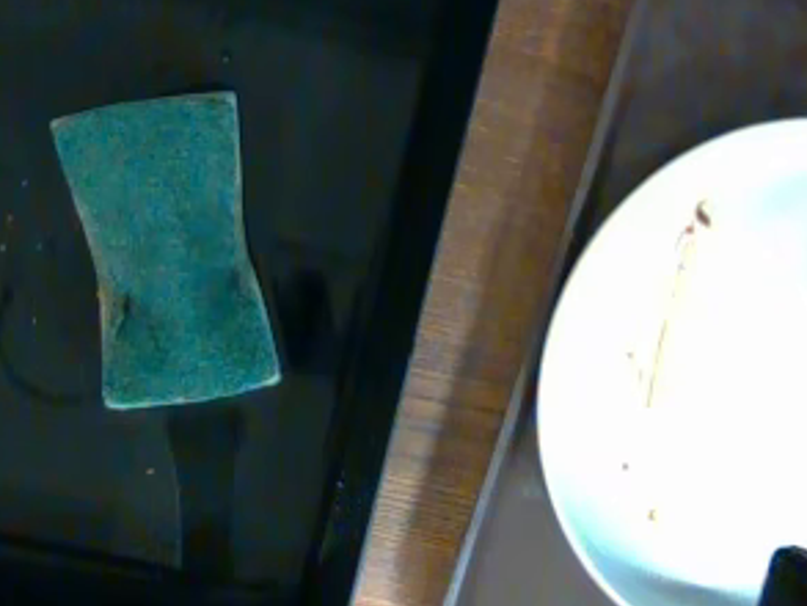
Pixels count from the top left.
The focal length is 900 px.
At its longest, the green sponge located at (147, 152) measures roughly 3.5 inches.
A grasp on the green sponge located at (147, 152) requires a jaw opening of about 1.8 inches.
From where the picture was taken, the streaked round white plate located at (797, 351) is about 12.6 inches away.
